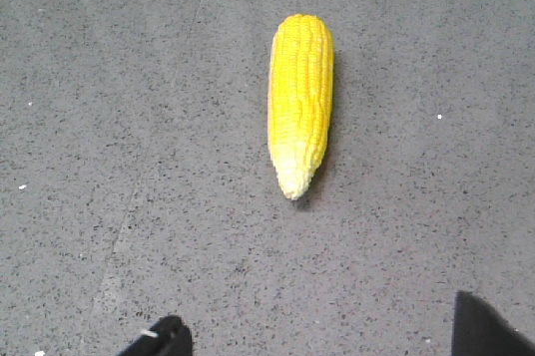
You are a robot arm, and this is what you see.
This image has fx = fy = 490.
[request] How far is the corn from where the picture was taken in cm?
[reply] 36.1 centimetres
[request] Measure the width of the corn from the image. I need it in cm.
[reply] 4.5 centimetres
